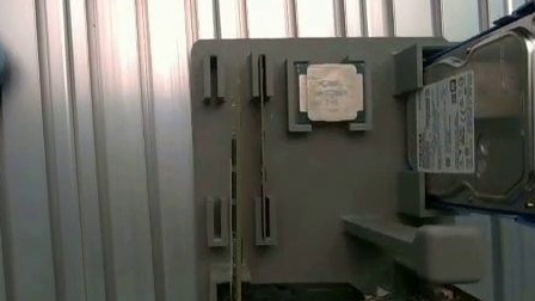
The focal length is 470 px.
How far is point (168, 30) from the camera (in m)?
0.375
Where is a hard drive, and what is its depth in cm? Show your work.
Location: (494, 140)
Edges: (494, 28), (494, 210)
Apparent span = 210 - 28 = 182 px
True span: about 10.3 cm
Depth = focal length * true span / apparent span = 470 * 10.3 / 182 = 26.6 cm
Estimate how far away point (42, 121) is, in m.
0.372
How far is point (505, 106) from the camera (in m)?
0.249
